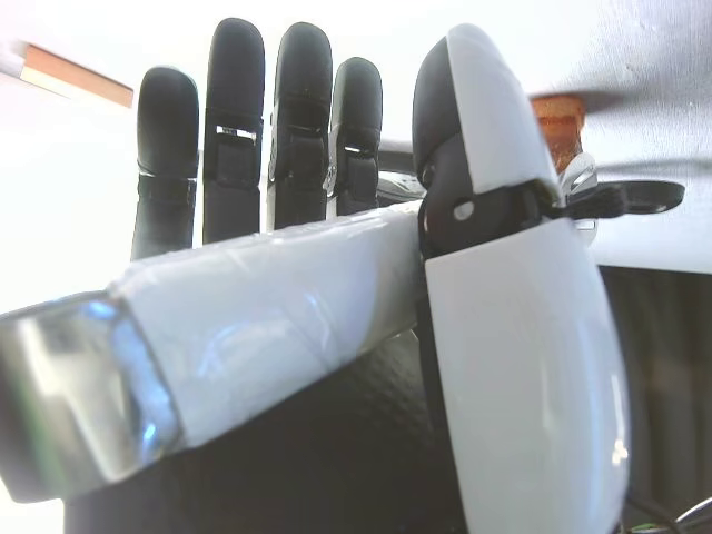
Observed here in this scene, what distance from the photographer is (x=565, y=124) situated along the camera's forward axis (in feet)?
0.558
